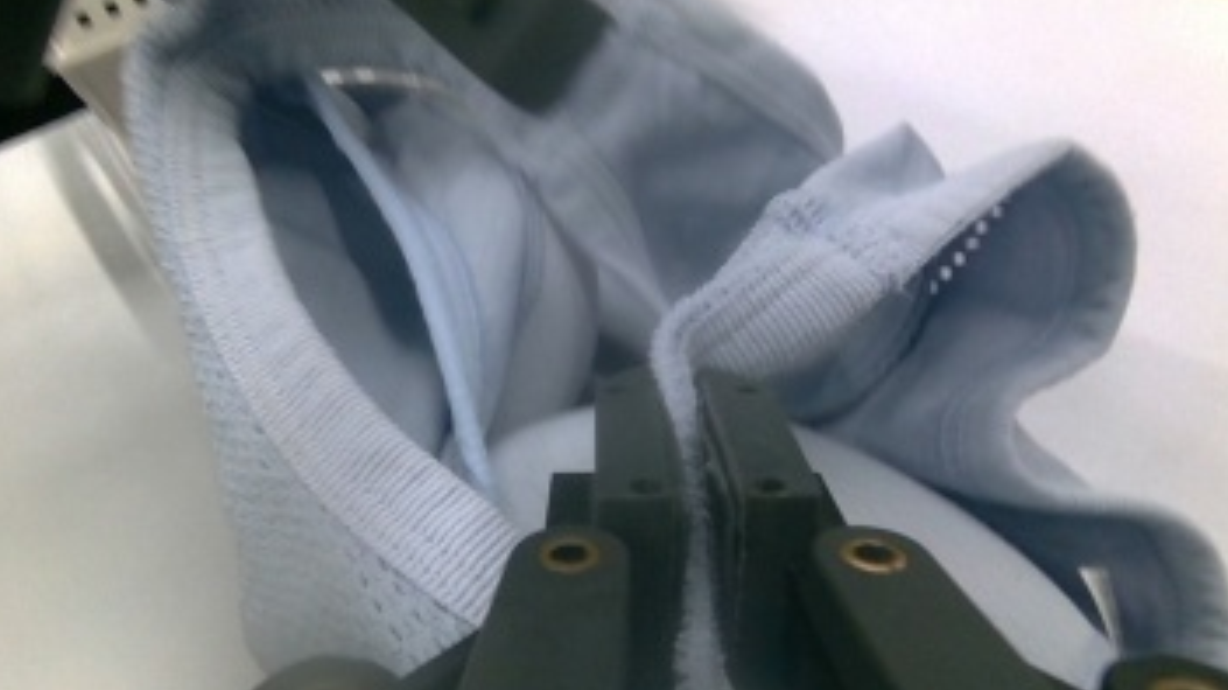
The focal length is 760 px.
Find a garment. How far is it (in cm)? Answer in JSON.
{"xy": [428, 243], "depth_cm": 13.6}
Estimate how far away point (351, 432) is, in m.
0.096
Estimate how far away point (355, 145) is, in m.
0.139
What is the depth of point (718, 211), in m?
0.169
